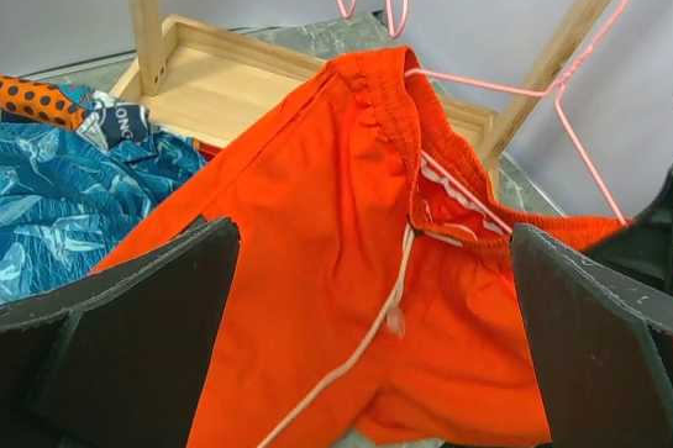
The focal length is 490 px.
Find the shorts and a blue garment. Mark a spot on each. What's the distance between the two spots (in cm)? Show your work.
Shorts: at (322, 186), depth ~ 47.6 cm
Blue garment: at (72, 196), depth ~ 49.0 cm
Gap in the image plane ~ 26.0 cm
Depth gap = 49.0 - 47.6 = 1.4 cm
Total distance = sqrt(gap in the image plane**2 + depth gap**2) = sqrt(26.0**2 + 1.4**2) = 26.0 cm
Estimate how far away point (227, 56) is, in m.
0.805
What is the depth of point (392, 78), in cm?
44.7
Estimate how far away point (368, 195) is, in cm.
47.9
